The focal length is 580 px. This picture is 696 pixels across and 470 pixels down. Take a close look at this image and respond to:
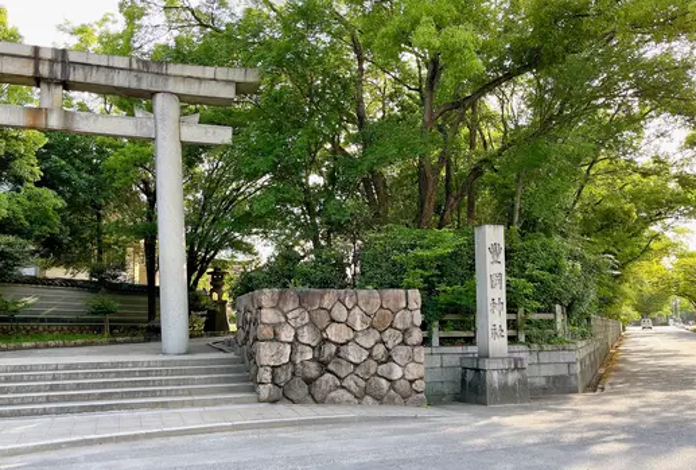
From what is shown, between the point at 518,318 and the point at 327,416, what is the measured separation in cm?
588

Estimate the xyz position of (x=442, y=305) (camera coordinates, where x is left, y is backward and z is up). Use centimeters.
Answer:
(-205, -1248, -152)

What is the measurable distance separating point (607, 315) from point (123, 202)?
2560 centimetres

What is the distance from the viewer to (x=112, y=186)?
73.7ft

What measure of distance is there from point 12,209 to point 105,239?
24.3ft

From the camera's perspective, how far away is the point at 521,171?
14997mm

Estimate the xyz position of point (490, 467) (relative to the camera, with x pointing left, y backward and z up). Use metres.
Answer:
(-1.43, -5.74, -2.33)

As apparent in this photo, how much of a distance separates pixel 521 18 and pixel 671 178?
44.8 ft

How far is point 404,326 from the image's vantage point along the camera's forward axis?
1050cm

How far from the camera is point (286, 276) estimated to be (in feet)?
49.6

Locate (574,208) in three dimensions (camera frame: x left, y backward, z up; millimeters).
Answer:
(-8447, -21400, 1004)

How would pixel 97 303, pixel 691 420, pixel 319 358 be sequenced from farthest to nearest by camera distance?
pixel 97 303, pixel 319 358, pixel 691 420

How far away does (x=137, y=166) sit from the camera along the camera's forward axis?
2094 centimetres

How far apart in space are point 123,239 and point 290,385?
18.2 metres

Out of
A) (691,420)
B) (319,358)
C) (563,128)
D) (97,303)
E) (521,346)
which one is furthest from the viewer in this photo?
(97,303)

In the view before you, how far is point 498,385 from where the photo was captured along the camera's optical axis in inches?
423

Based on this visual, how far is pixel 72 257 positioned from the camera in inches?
966

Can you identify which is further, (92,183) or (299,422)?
(92,183)

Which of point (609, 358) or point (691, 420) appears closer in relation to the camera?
point (691, 420)

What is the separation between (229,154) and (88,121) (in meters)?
5.93

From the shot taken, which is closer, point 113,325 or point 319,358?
point 319,358

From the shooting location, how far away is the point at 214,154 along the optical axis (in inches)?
845

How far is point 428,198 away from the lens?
14.9m
